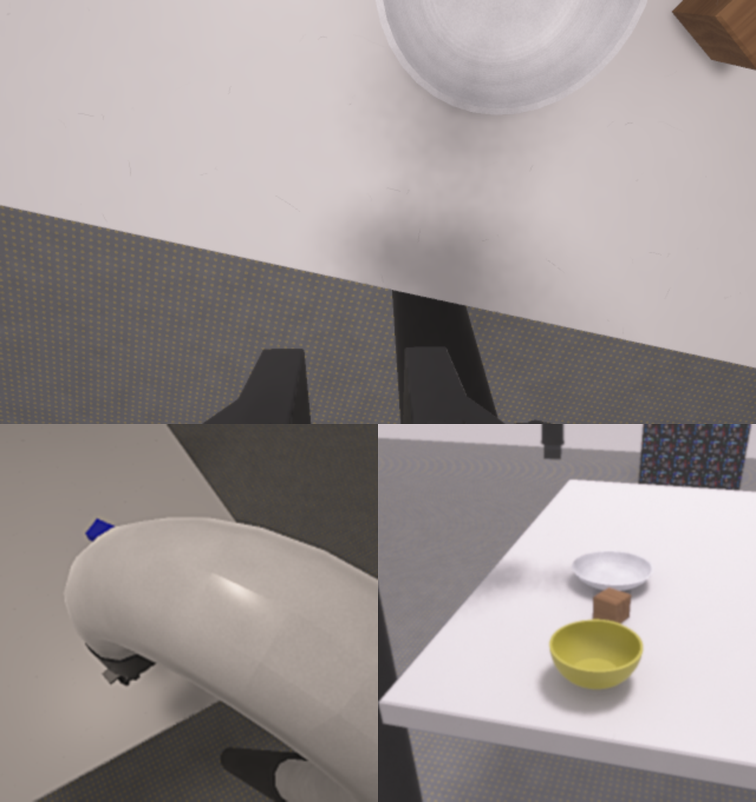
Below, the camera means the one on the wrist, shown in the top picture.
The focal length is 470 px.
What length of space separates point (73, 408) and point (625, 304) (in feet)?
5.169

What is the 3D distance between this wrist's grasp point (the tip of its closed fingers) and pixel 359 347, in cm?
121.7

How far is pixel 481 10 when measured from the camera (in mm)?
214

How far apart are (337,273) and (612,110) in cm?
17.4

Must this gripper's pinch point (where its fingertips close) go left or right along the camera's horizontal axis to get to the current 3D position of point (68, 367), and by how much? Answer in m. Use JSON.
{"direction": "left", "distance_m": 0.848}

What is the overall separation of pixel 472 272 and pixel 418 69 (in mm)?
131

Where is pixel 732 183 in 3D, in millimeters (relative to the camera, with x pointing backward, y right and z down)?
(-258, 195, -15)

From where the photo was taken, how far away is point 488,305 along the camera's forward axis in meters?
0.294

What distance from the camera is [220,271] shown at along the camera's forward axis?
1.158m

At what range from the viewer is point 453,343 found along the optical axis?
46.9 centimetres

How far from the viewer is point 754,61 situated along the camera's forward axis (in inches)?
7.77

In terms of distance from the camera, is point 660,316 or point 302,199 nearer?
point 302,199

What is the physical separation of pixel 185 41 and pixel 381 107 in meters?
0.098

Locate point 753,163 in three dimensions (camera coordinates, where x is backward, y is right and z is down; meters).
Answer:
(-0.253, 0.202, -0.026)

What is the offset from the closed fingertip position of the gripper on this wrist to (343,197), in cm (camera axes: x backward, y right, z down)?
(-15.6, -1.4, -4.7)

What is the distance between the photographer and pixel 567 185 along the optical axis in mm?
258

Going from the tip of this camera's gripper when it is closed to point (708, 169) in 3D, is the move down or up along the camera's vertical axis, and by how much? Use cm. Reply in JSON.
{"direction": "up", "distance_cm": 6.2}

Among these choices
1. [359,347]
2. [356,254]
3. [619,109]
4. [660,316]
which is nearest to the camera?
[619,109]

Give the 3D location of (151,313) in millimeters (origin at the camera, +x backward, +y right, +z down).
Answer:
(-1214, -585, 264)

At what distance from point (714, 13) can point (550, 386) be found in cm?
134.3

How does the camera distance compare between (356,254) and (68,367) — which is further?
(68,367)

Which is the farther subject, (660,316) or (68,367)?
(68,367)

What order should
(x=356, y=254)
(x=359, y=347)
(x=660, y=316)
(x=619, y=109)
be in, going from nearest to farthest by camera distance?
(x=619, y=109) < (x=356, y=254) < (x=660, y=316) < (x=359, y=347)

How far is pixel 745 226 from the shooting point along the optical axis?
270 mm

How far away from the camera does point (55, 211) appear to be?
0.857 feet

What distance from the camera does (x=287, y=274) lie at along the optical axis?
116.5cm

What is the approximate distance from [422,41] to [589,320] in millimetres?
205
